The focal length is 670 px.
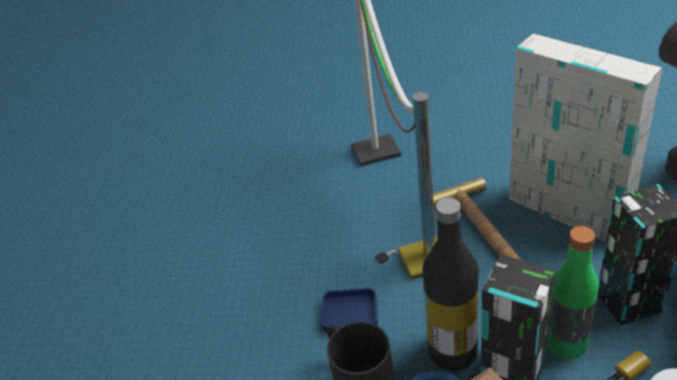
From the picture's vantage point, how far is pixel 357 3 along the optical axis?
1.211 meters

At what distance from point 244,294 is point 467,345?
409 millimetres

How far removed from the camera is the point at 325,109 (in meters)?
1.592

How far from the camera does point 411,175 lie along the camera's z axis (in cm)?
136.7

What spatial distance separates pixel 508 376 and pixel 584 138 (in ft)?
1.306

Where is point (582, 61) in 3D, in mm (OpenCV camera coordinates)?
(369, -195, 1010)

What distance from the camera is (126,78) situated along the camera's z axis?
1.836m

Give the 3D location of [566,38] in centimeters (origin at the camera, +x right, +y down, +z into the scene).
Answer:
(58.0, -38.6, 169.9)

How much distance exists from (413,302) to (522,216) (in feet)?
0.930

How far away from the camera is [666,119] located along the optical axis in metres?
1.400

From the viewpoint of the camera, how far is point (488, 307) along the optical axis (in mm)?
880

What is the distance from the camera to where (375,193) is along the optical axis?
4.394 ft

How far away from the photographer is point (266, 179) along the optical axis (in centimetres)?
141.9

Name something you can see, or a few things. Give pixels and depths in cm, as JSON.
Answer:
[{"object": "box", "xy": [578, 130], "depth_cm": 107.2}, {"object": "bottle", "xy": [573, 297], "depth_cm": 91.2}, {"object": "mug", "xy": [360, 356], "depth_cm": 101.9}]
